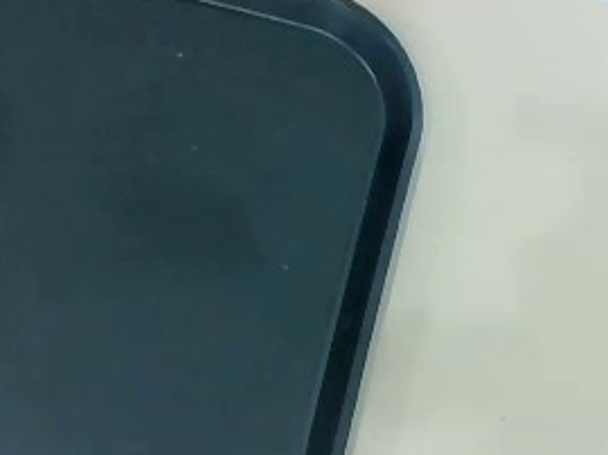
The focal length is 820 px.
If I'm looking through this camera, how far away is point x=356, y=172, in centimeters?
~33.9 cm
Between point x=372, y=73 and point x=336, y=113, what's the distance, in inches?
~1.0 in
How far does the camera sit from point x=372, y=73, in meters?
~0.350 m
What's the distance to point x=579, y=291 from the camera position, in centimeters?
~33.2 cm
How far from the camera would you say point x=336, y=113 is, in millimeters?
~345 mm
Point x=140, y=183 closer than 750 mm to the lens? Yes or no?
yes
